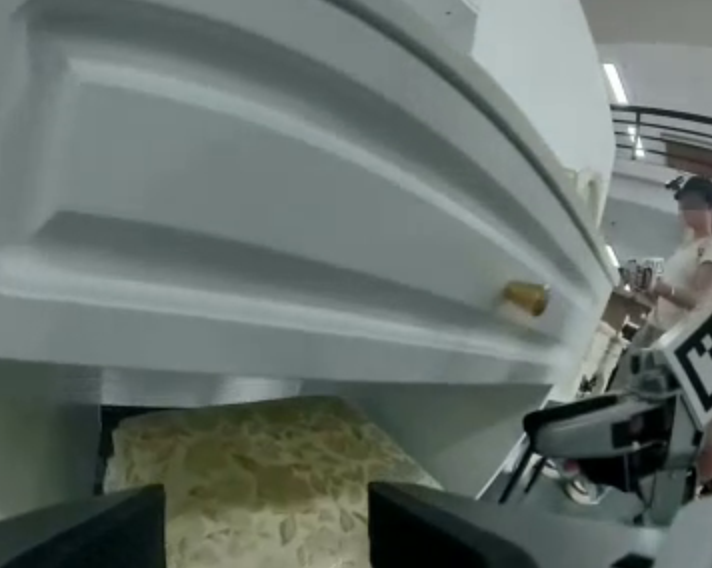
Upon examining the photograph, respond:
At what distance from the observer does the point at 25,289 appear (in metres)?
0.05

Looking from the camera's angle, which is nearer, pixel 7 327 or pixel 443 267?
pixel 7 327

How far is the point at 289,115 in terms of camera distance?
9.1cm

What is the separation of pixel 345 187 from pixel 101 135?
79 mm

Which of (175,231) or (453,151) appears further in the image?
(453,151)

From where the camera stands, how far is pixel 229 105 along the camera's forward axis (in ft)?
0.26

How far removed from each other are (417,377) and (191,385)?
0.78 meters

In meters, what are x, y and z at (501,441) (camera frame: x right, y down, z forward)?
(0.237, 0.230, 0.431)

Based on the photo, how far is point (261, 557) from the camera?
6.35 inches

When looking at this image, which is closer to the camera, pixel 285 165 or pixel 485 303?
pixel 285 165

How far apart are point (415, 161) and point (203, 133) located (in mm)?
81

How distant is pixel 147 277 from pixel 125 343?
0.077ft

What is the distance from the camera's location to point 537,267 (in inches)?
8.44

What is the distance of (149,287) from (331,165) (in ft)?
0.24

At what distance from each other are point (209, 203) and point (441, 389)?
550 mm

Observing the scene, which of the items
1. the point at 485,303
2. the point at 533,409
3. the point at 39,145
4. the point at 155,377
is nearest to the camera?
the point at 39,145

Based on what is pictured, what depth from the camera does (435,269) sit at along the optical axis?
150 millimetres

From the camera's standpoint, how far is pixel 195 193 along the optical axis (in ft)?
0.27

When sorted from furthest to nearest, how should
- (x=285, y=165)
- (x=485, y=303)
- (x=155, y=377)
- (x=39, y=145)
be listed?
(x=155, y=377) → (x=485, y=303) → (x=285, y=165) → (x=39, y=145)

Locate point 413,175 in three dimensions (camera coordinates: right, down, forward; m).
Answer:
(0.024, -0.044, 0.125)

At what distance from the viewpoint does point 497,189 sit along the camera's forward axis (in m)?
0.16

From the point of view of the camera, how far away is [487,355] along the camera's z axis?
8.27 inches

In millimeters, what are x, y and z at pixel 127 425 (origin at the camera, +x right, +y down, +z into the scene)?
(-235, 145, 231)
